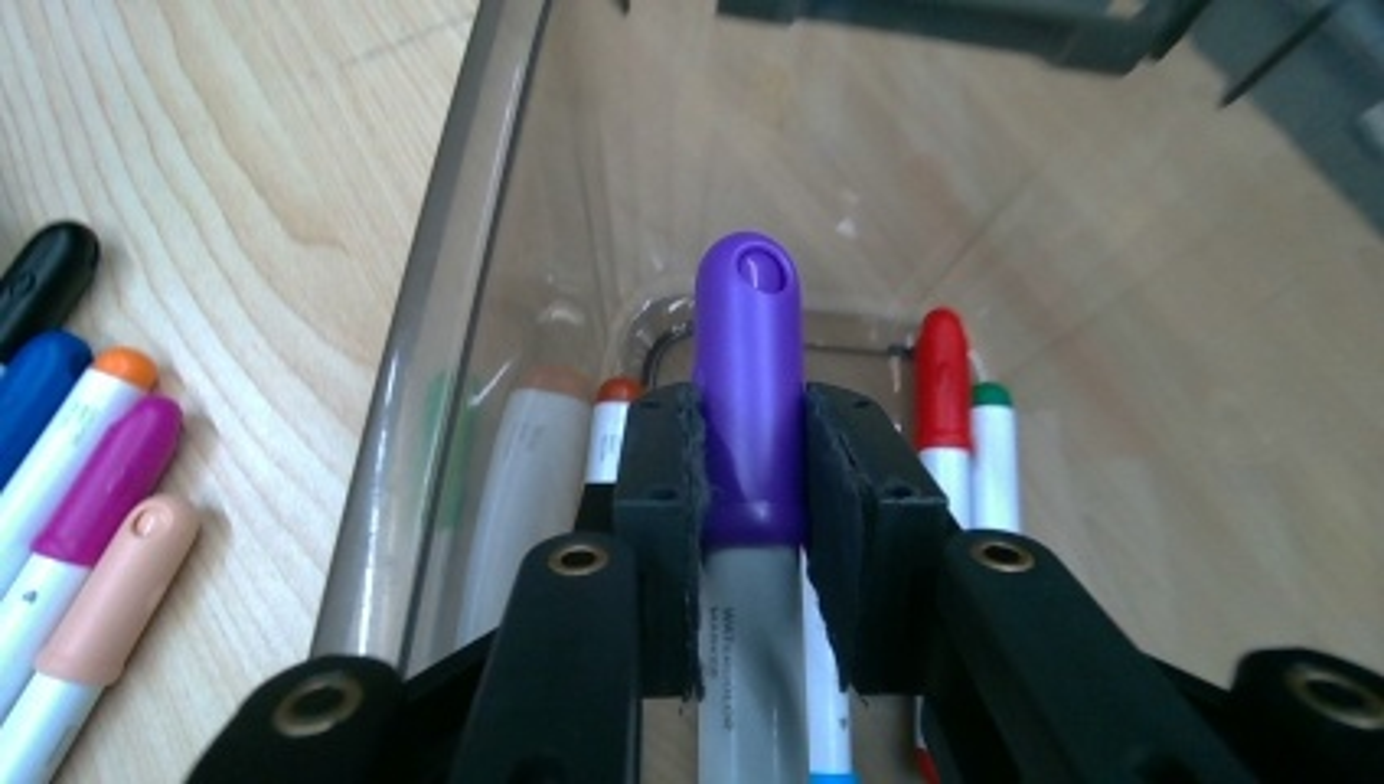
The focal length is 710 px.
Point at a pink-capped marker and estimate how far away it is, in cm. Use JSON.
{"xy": [132, 455], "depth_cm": 18.8}
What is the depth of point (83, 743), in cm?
17.8
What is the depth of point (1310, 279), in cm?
14.2
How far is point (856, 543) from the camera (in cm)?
7.7
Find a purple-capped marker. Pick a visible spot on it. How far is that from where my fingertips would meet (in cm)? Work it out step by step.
Where the fingertips would meet: pixel (746, 434), depth ≈ 11.2 cm
Purple-capped marker: pixel (745, 374), depth ≈ 10.7 cm
Ahead = object depth - fingertip depth = 10.7 - 11.2 = -0.5 cm
Right of the fingertips ≈ -0.1 cm
Down from the fingertips ≈ -0.9 cm
Straight-line distance = sqrt(ahead^2 + right^2 + down^2) = sqrt((-0.5)^2 + (-0.1)^2 + (-0.9)^2) = 1.0 cm
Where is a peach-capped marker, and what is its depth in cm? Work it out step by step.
Location: (83, 654)
Opposite edges: (63, 622), (124, 660)
Size in the image = sqrt((124 - 63)^2 + (660 - 622)^2) = 72 px
Actual size ≈ 1.7 cm
Distance = focal length * actual size / size in the image = 710 * 1.7 / 72 = 16.8 cm
